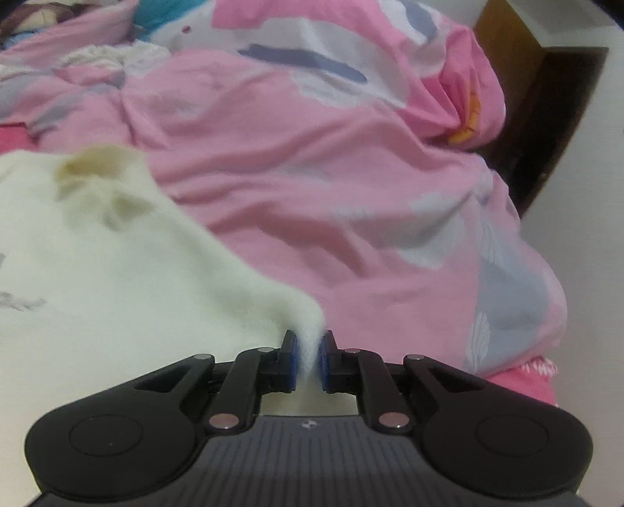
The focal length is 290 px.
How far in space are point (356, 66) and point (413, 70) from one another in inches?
4.29

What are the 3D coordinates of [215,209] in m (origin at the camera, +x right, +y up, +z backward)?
(-0.082, 0.052, -0.244)

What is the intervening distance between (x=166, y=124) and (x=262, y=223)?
20.7cm

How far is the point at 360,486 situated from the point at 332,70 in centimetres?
51.5

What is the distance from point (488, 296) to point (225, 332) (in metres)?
0.278

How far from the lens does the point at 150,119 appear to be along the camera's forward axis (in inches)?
11.79

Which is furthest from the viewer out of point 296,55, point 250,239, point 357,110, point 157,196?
point 296,55

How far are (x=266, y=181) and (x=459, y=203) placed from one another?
205 millimetres

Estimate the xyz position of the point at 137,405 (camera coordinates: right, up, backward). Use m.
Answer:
(-0.041, -0.032, -0.055)

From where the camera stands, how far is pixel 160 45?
0.464 metres

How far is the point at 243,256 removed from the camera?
0.238m

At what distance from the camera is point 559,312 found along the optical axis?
1.111ft

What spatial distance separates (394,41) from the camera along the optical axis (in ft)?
1.226

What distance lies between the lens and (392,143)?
276 millimetres

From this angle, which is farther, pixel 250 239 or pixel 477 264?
pixel 477 264

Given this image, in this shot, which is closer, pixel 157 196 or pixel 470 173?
pixel 157 196

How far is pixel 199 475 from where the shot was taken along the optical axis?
39mm

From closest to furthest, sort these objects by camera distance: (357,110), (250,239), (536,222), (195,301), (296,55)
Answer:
(195,301) < (250,239) < (357,110) < (296,55) < (536,222)

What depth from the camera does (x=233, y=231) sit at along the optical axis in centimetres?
24.2

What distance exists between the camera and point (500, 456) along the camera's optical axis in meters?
0.039

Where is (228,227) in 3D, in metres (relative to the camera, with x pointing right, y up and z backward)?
(-0.068, 0.035, -0.241)

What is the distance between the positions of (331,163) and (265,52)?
330 millimetres
